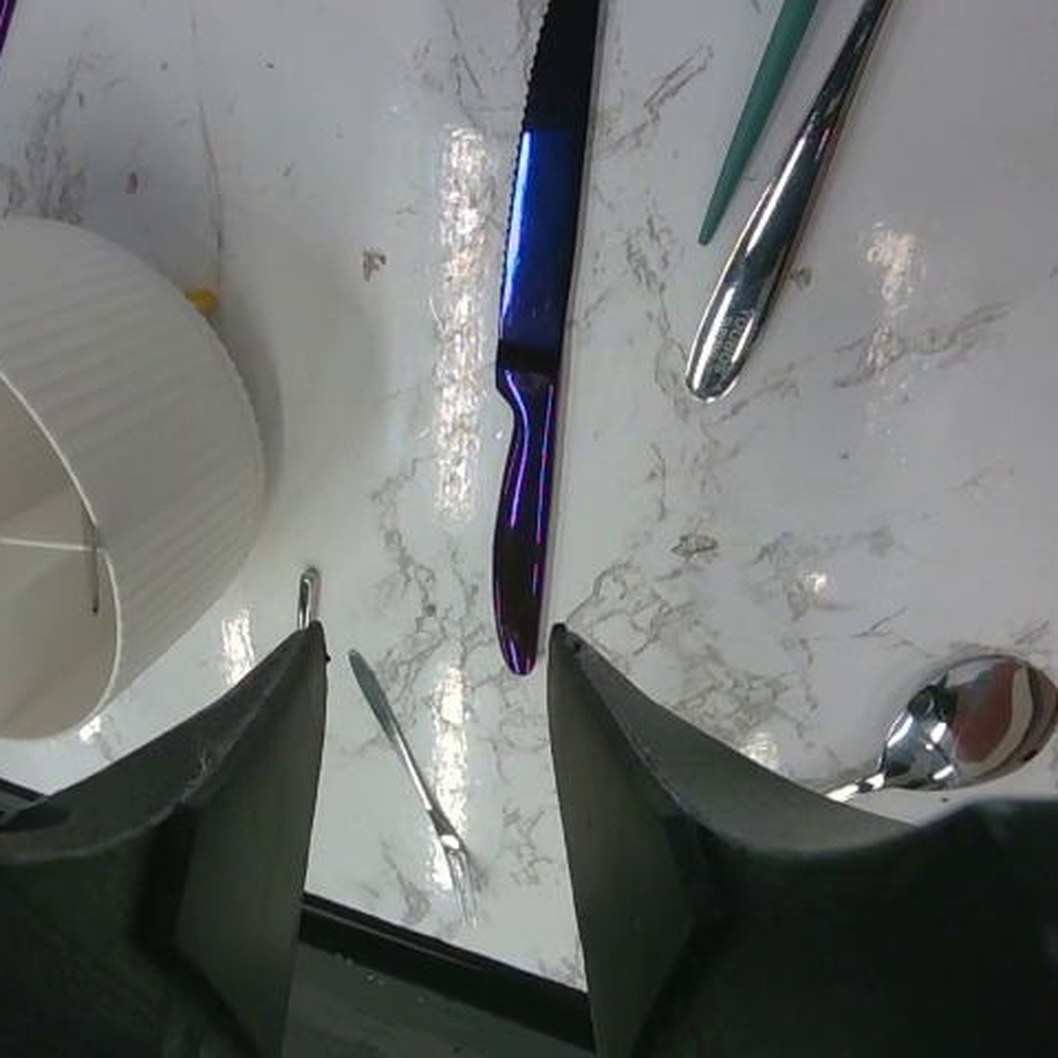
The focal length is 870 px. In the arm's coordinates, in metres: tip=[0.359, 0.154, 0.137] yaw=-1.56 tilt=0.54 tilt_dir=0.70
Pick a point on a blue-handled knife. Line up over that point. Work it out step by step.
Blue-handled knife: pixel (521, 375)
Spot straight below the gripper: (589, 426)
Offset right in the image ≈ -0.020 m
Offset up in the image ≈ 0.015 m
Image right, in the arm's axes = (cos(yaw), sin(yaw)) = (cos(-1.56), sin(-1.56)) = (0.011, -1.000)
Image up, in the arm's axes = (-sin(yaw), cos(yaw)) = (1.000, 0.011)
Move = offset right × image right + offset up × image up = -0.020 × (0.011, -1.000) + 0.015 × (1.000, 0.011) = (0.015, 0.020) m
Target = tip + move = (0.359, 0.154) + (0.015, 0.020) = (0.374, 0.174) m
Distance to move = √(0.015² + 0.020²) = 0.025 m
Lined up to begin with (within 0.02 m)? 0.025 ≥ 0.02, so no
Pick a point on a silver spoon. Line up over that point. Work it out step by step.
Silver spoon: pixel (953, 724)
Spot straight below the gripper: (589, 426)
Offset right in the image ≈ 0.114 m
Offset up in the image ≈ -0.079 m
Image right, in the arm's axes = (cos(yaw), sin(yaw)) = (cos(-1.56), sin(-1.56)) = (0.011, -1.000)
Image up, in the arm's axes = (-sin(yaw), cos(yaw)) = (1.000, 0.011)
Move = offset right × image right + offset up × image up = 0.114 × (0.011, -1.000) + (-0.079) × (1.000, 0.011) = (-0.078, -0.115) m
Target = tip + move = (0.359, 0.154) + (-0.078, -0.115) = (0.281, 0.039) m
Distance to move = √((-0.078)² + (-0.115)²) = 0.139 m
Lined up to begin with (within 0.02 m)? 0.139 ≥ 0.02, so no
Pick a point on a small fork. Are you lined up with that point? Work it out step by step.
Small fork: pixel (402, 750)
Spot straight below the gripper: (589, 426)
Offset right in the image ≈ -0.067 m
Offset up in the image ≈ -0.144 m
Image right, in the arm's axes = (cos(yaw), sin(yaw)) = (cos(-1.56), sin(-1.56)) = (0.011, -1.000)
Image up, in the arm's axes = (-sin(yaw), cos(yaw)) = (1.000, 0.011)
Move = offset right × image right + offset up × image up = -0.067 × (0.011, -1.000) + (-0.144) × (1.000, 0.011) = (-0.145, 0.065) m
Target = tip + move = (0.359, 0.154) + (-0.145, 0.065) = (0.214, 0.219) m
Distance to move = √((-0.145)² + 0.065²) = 0.159 m
Lined up (within 0.02 m)? 0.159 ≥ 0.02, so no
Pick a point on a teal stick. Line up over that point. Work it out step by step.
Teal stick: pixel (748, 133)
Spot straight below the gripper: (589, 426)
Offset right in the image ≈ 0.035 m
Offset up in the image ≈ 0.080 m
Image right, in the arm's axes = (cos(yaw), sin(yaw)) = (cos(-1.56), sin(-1.56)) = (0.011, -1.000)
Image up, in the arm's axes = (-sin(yaw), cos(yaw)) = (1.000, 0.011)
Move = offset right × image right + offset up × image up = 0.035 × (0.011, -1.000) + 0.080 × (1.000, 0.011) = (0.080, -0.034) m
Target = tip + move = (0.359, 0.154) + (0.080, -0.034) = (0.439, 0.120) m
Distance to move = √(0.080² + (-0.034)²) = 0.087 m
Lined up to begin with (within 0.02 m)? 0.087 ≥ 0.02, so no
